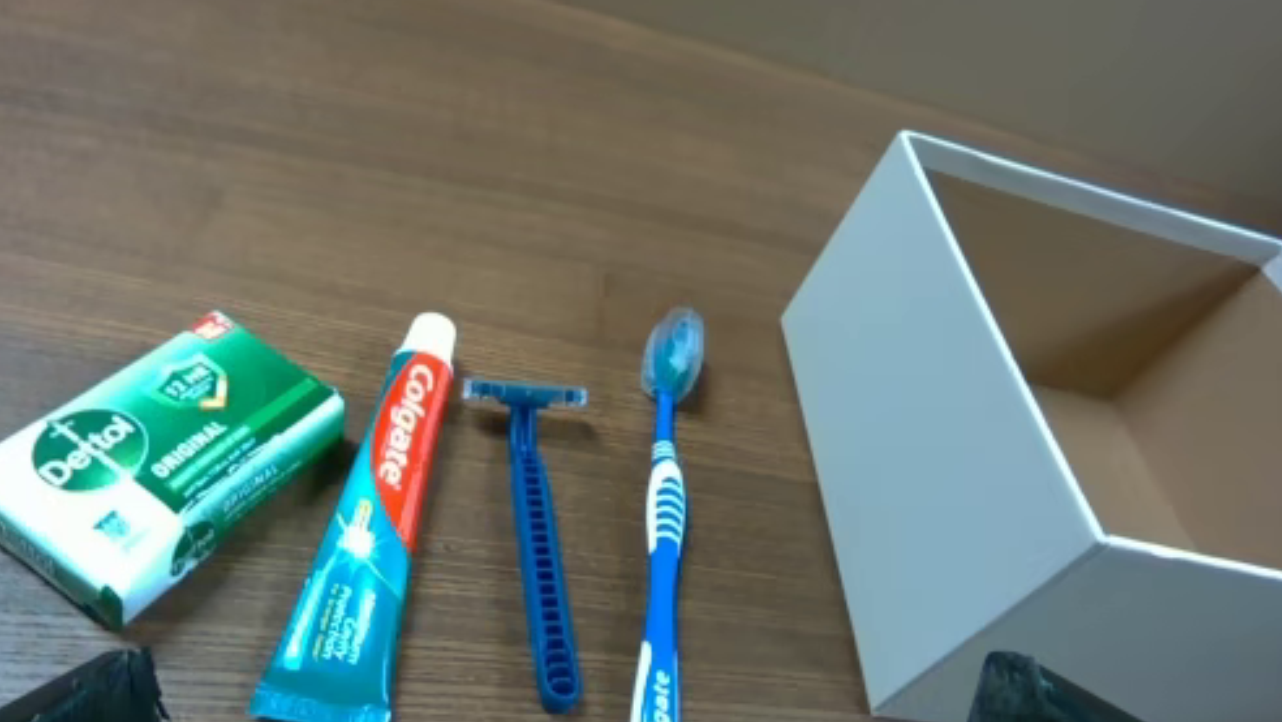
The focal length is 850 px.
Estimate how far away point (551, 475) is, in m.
0.294
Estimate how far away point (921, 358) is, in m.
0.273
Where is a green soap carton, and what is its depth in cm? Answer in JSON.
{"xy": [108, 493], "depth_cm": 21.3}
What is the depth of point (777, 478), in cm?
32.4
